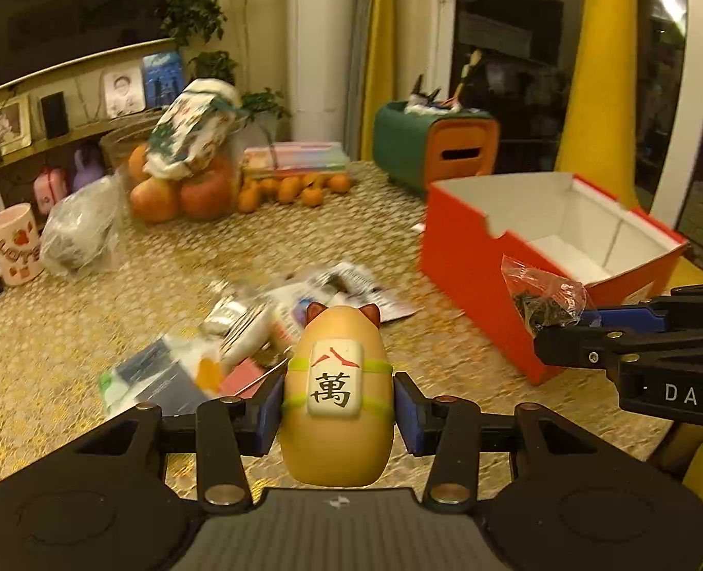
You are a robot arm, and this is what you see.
Q1. What's the as-the-crow-flies distance from the surface at [542, 429] to the tan egg-shaped cat figurine at [337, 399], in cm? Digits only.
A1. 6.5

Q2. How far off is the surface at [290, 440] from whoever took this picture, in cm? Digits only.
A2. 12.3

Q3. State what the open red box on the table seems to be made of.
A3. It seems to be made of cardboard.

Q4. I need to know which is nearer the camera, the surface at [565, 31] or the tan egg-shaped cat figurine at [337, 399].
A4. tan egg-shaped cat figurine at [337, 399]

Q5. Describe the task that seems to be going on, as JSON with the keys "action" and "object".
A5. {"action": "gripping", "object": "tan figurine with a mahjong tile design"}

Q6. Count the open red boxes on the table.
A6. One red box

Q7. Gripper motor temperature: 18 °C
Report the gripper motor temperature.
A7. The gripper motor temperature is 18 °C.

